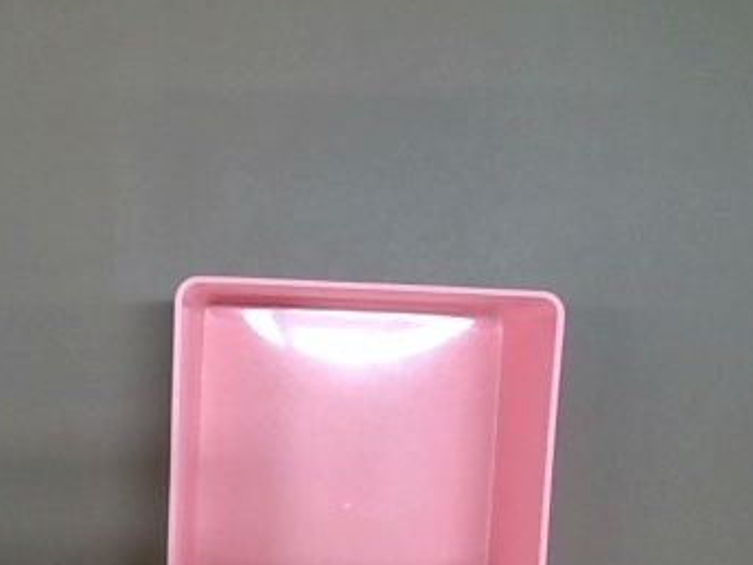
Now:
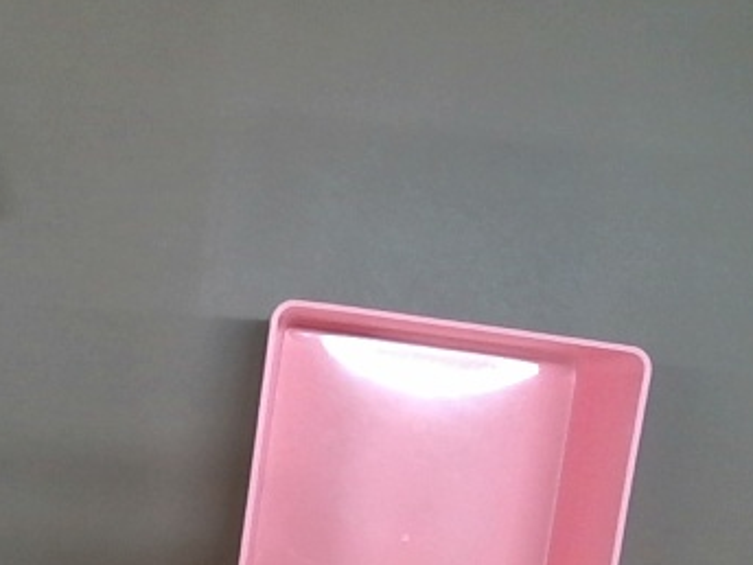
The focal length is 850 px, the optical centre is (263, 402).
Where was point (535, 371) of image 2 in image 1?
[463, 326]
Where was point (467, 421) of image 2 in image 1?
[396, 383]
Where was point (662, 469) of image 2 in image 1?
[598, 413]
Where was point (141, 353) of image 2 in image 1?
[63, 345]
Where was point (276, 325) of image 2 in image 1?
[182, 303]
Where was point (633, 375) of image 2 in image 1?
[548, 321]
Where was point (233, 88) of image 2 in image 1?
[128, 69]
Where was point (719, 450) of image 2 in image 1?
[654, 388]
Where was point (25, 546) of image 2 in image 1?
out of view
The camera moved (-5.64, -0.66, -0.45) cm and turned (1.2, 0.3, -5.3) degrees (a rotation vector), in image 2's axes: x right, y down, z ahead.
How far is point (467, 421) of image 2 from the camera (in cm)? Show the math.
Match in image 1: (396, 383)
Lens distortion: small
Without the rotation = (396, 383) rotated by (-1.2, -0.3, 5.3) degrees = (392, 413)
Shift in x = 392 − 467 = -75 px
Pixels from centre = 392 − 263 = 129 px
Depth = (focal length × move right − pixels from centre × move ahead) ÷ shift = (850 × (-5.64) − 129 × (-0.45)) ÷ (-75) = (-4794 − (-58.05)) ÷ (-75) = -4735.95 ÷ (-75) = 63.1 cm
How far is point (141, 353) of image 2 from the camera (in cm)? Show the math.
Match in image 1: (63, 345)
Lens distortion: small
Without the rotation = (63, 345) rotated by (-1.2, -0.3, 5.3) degrees = (64, 344)
Shift in x = 64 − 141 = -77 px
Pixels from centre = 64 − 263 = -199 px
Depth = (focal length × move right − pixels from centre × move ahead) ÷ shift = (850 × (-5.64) − (-199) × (-0.45)) ÷ (-77) = (-4794 − 89.55) ÷ (-77) = -4883.55 ÷ (-77) = 63.4 cm
